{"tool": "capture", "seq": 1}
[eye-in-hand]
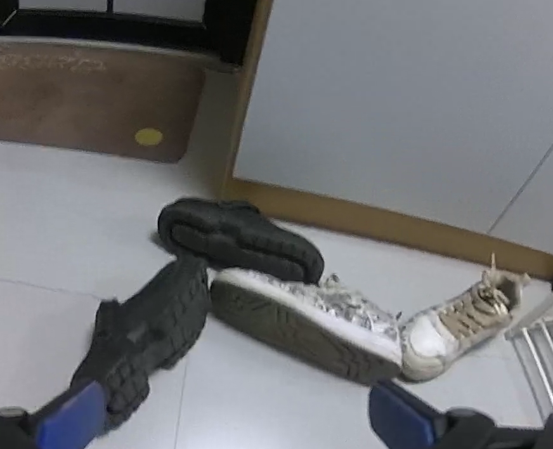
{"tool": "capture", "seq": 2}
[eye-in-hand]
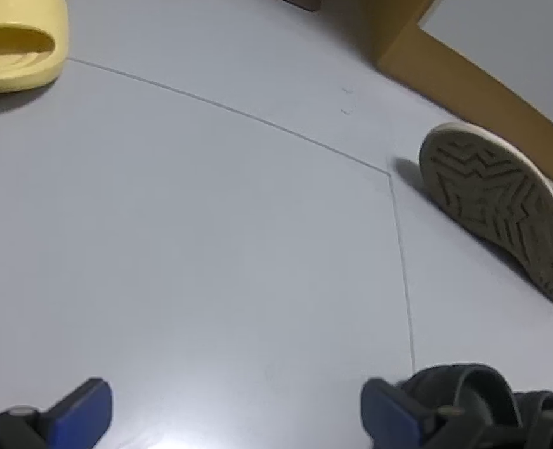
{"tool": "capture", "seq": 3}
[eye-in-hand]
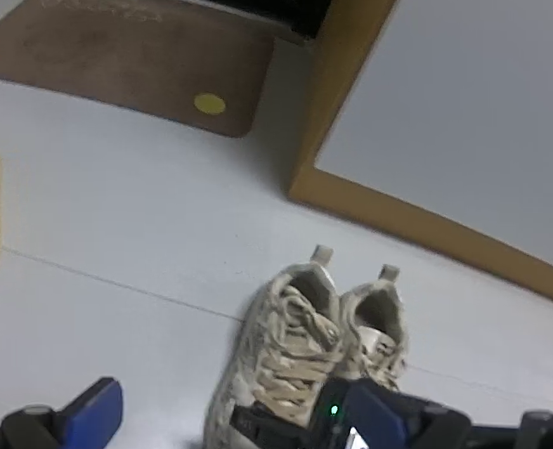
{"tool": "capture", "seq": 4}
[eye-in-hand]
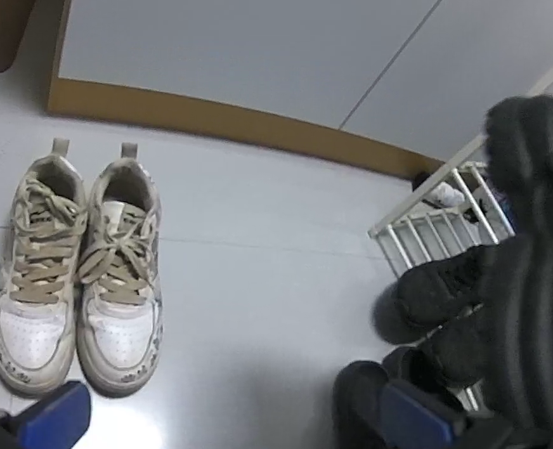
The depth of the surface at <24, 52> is 0.727 m.
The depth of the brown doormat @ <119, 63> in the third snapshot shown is 0.800 m.
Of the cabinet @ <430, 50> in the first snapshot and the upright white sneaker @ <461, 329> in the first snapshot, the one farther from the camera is the upright white sneaker.
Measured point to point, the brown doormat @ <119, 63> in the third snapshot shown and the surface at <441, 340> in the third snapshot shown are 0.728 m apart.
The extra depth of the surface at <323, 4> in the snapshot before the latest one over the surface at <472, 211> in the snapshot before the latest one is 0.285 m.
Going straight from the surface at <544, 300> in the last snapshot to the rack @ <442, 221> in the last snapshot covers 0.783 m.
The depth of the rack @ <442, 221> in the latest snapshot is 0.947 m.
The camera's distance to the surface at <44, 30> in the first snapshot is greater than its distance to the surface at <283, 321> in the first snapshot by 0.426 m.
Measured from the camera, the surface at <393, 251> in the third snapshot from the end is 0.416 m away.
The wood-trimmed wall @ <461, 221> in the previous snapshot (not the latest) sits 0.674 m from the camera.
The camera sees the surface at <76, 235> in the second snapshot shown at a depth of 0.285 m.
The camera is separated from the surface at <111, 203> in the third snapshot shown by 0.619 m.
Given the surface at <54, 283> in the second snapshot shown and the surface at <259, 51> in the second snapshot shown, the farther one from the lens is the surface at <259, 51> in the second snapshot shown.
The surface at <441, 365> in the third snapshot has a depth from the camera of 0.630 m.
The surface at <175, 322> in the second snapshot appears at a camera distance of 0.282 m.
